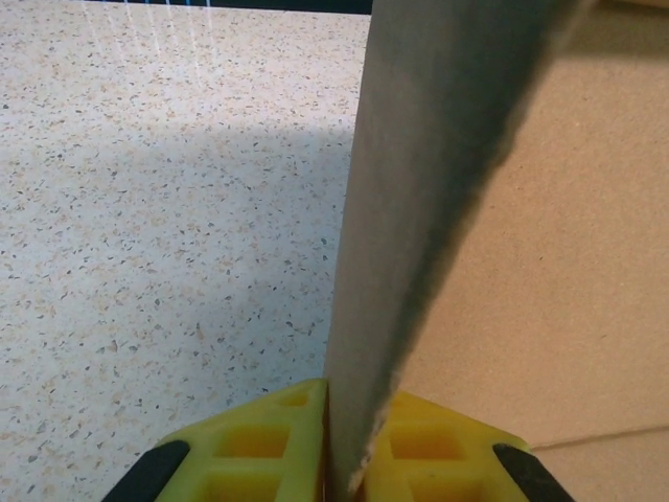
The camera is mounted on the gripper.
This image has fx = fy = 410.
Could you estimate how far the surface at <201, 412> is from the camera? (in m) 0.187 metres.
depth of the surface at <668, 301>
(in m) 0.139 metres.
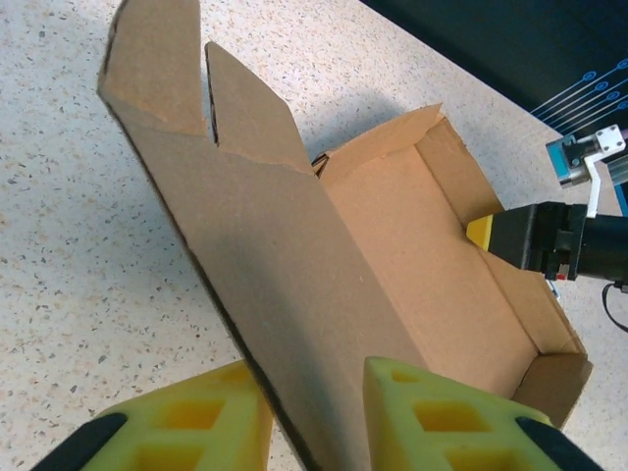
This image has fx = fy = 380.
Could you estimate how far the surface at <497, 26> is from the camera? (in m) 0.520 metres.
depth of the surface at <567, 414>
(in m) 0.319 metres.
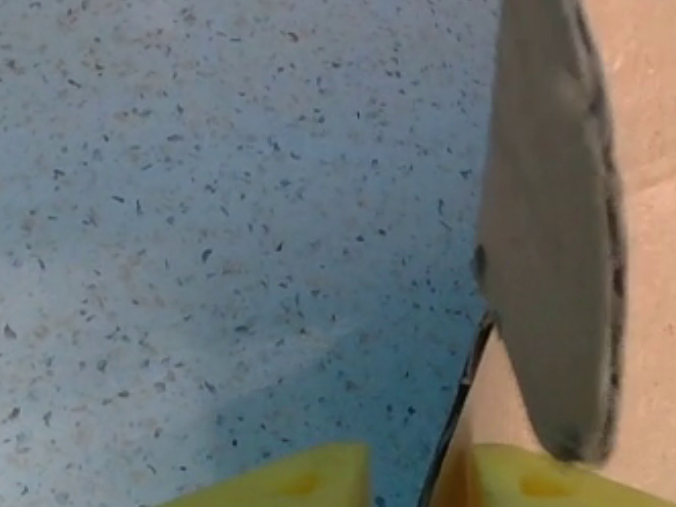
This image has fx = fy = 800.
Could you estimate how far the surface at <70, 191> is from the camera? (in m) 0.244 metres.
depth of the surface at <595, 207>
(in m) 0.066 metres.
